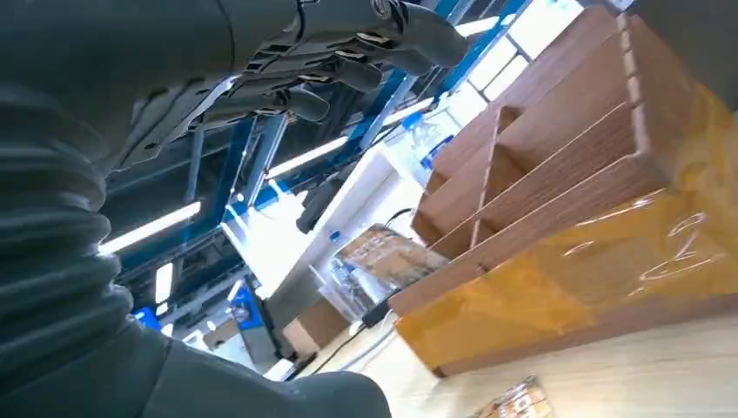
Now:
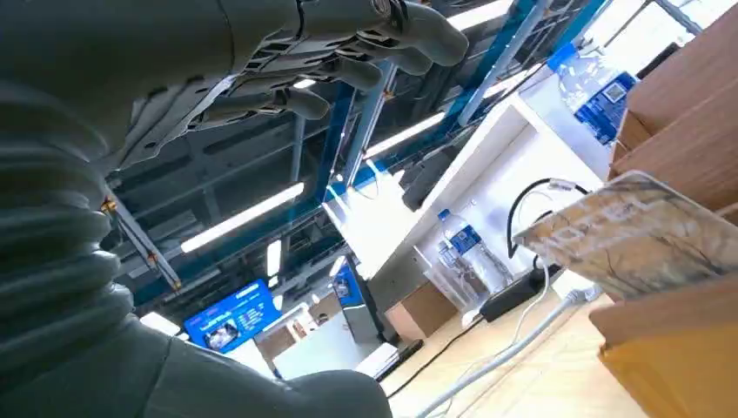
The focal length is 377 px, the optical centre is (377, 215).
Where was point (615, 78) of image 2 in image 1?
[444, 140]
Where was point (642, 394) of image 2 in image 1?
[414, 345]
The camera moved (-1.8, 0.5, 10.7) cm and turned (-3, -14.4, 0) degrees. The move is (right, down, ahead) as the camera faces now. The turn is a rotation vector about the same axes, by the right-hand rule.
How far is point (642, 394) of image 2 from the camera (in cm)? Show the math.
Match in image 1: (414, 345)
Lens distortion: small
Without the rotation = (414, 345) rotated by (3, 14.4, 0) degrees = (513, 330)
Parallax in x = 513 − 642 = -129 px
Pixels from centre = 513 − 377 = 136 px
Depth = (focal length × move right − pixels from centre × move ahead) ÷ parallax = (377 × (-1.8) − 136 × 10.7) ÷ (-129) = (-678.6 − 1455.2) ÷ (-129) = -2133.8 ÷ (-129) = 16.5 cm
